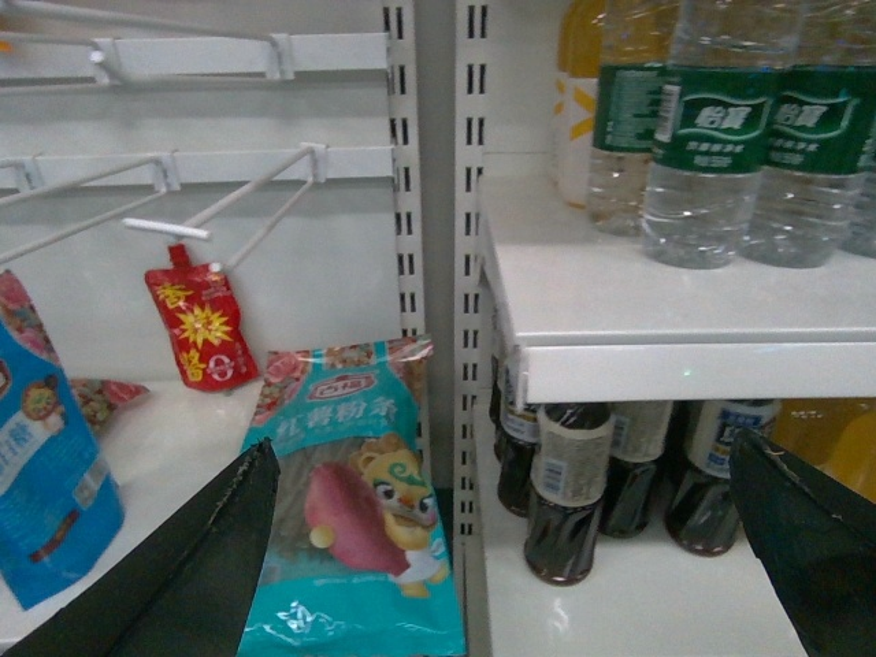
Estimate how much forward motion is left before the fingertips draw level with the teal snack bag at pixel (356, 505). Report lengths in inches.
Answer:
about 9.4 in
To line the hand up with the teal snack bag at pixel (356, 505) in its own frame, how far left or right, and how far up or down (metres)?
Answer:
left 0.082 m / down 0.268 m
